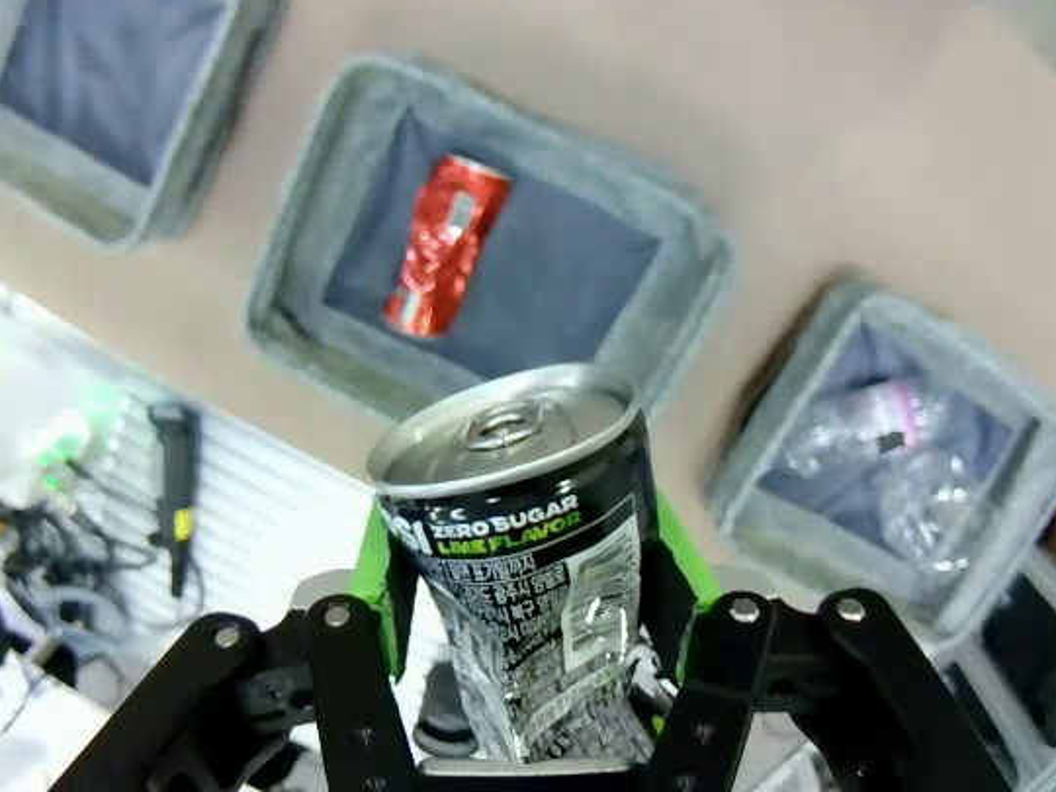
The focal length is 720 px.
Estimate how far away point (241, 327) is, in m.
0.480
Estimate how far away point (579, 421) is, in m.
0.112
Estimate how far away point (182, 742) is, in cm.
8.4
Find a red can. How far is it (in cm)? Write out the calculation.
Pixel: (462, 196)
Opposite edges: (403, 331), (477, 162)
Size in pixels = √((477 − 403)² + (331 − 162)²) = 184 px
Actual size ≈ 12.4 cm
Depth = focal length × actual size ÷ size in pixels = 720 × 12.4 ÷ 184 = 48.5 cm
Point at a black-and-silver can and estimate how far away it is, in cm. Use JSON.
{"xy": [515, 487], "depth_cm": 10.3}
